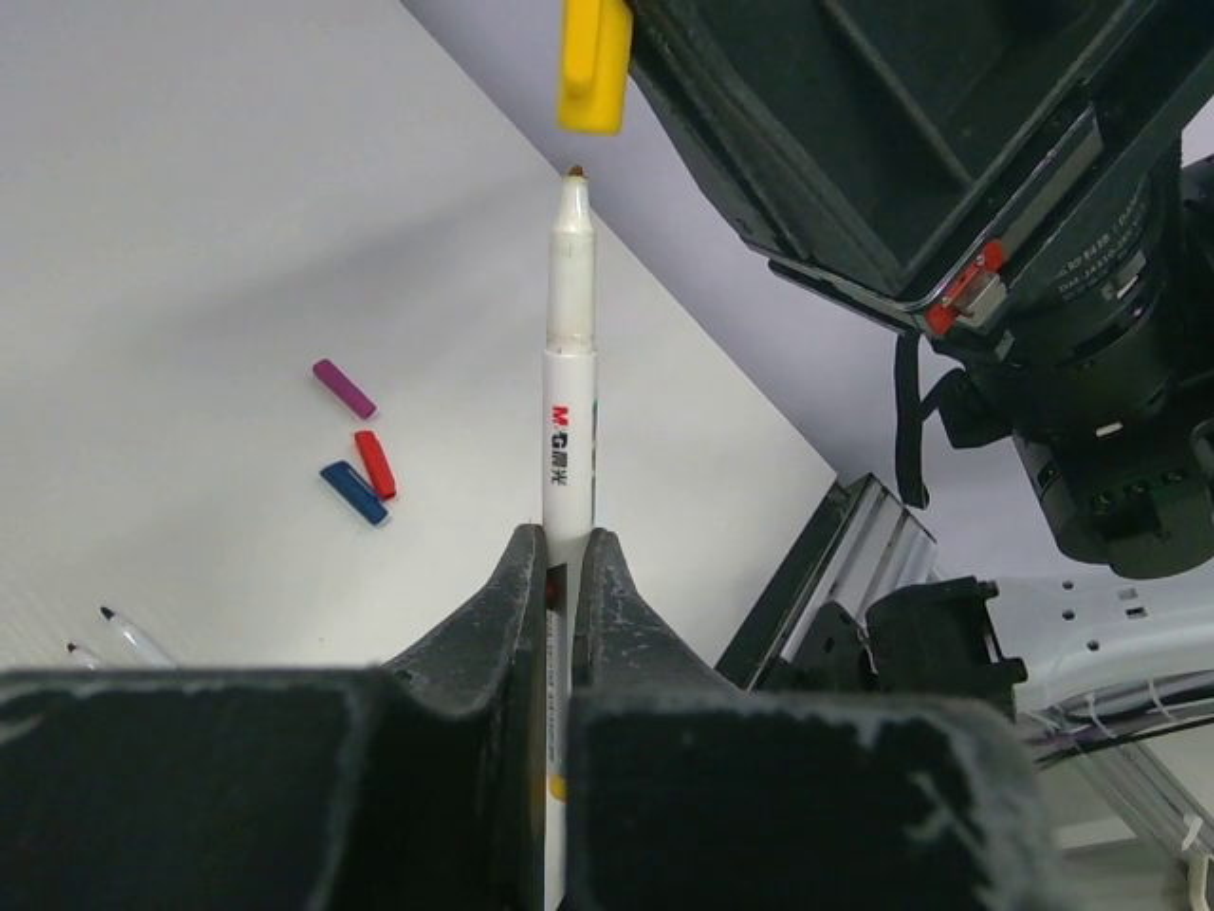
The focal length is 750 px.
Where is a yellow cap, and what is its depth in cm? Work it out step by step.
Pixel: (596, 27)
Endpoints: (563, 63), (627, 68)
Span in the image = √((627 − 563)² + (68 − 63)²) = 64 px
Actual span ≈ 1.0 cm
Distance from the camera = focal length × actual span ÷ span in the image = 750 × 1.0 ÷ 64 = 11.7 cm
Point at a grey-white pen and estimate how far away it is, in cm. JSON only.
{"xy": [128, 631], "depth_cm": 31.2}
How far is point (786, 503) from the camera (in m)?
0.63
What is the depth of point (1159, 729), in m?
0.63
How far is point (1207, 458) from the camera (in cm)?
22.6
